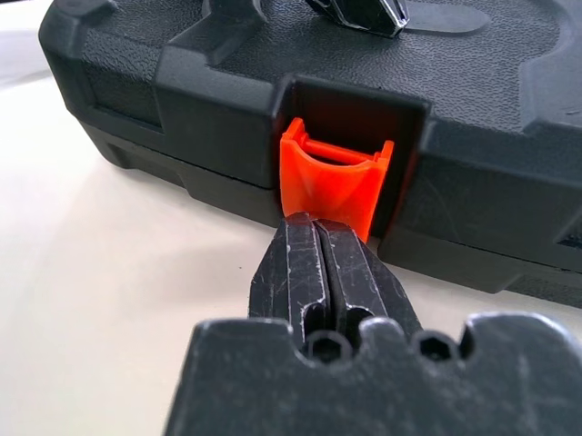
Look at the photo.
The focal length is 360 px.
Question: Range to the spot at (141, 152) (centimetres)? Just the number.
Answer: 13.0

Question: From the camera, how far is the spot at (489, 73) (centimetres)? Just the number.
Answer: 9.4

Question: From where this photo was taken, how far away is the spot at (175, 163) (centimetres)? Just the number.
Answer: 12.4

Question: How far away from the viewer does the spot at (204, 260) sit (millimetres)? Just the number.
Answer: 133

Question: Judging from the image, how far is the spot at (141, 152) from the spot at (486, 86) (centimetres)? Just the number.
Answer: 11.1

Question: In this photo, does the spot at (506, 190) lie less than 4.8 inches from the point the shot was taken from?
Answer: Yes.

